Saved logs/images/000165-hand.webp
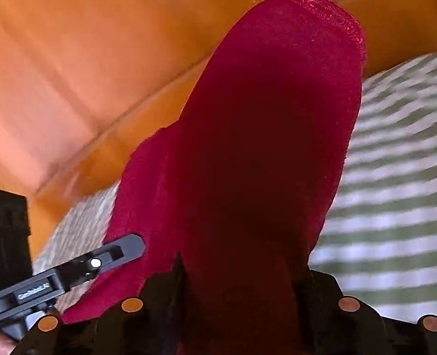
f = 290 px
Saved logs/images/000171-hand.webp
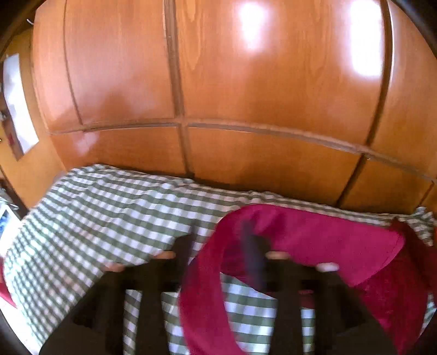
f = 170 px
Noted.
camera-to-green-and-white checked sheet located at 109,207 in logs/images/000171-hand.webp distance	325 mm
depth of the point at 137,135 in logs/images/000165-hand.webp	694 mm
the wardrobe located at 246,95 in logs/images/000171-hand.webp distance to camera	256 mm
